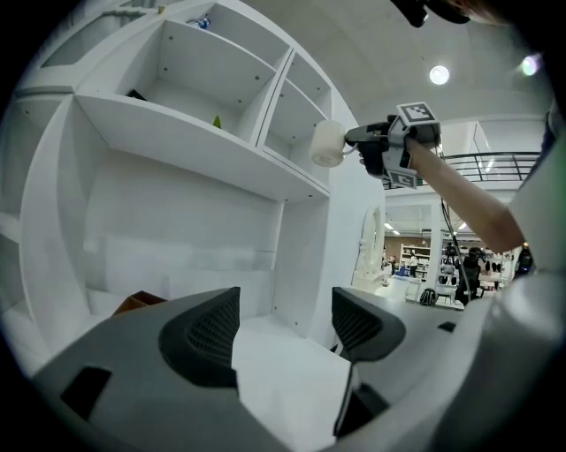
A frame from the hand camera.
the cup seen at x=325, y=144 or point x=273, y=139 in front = cup seen at x=325, y=144
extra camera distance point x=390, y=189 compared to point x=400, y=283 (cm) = 205.8
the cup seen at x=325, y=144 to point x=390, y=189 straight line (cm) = 437.0
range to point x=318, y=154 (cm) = 28.1
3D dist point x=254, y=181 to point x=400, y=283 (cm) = 188.4
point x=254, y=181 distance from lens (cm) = 41.0
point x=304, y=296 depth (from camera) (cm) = 43.3
